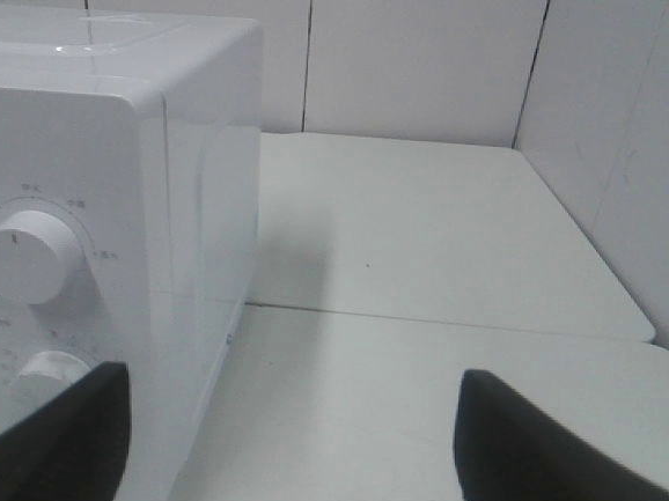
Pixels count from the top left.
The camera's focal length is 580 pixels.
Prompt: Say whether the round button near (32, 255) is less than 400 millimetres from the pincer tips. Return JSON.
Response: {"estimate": true}

